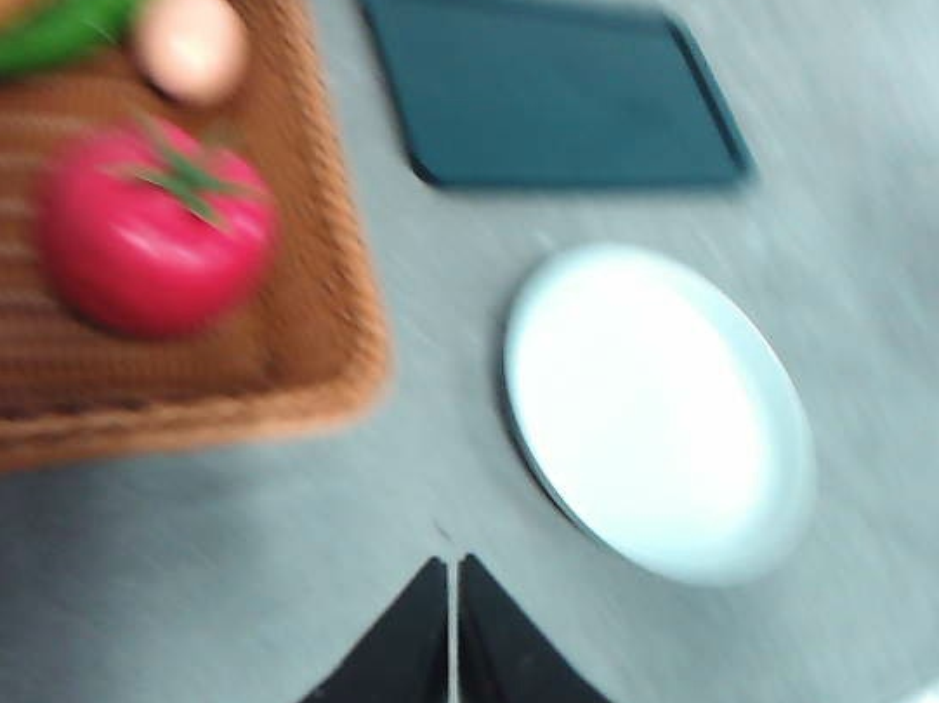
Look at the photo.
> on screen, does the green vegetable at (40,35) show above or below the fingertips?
above
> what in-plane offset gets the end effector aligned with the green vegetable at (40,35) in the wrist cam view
left 176 millimeters, up 94 millimeters
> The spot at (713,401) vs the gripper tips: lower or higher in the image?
higher
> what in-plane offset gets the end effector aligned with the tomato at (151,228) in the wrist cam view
left 103 millimeters, up 29 millimeters
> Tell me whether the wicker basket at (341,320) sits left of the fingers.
yes
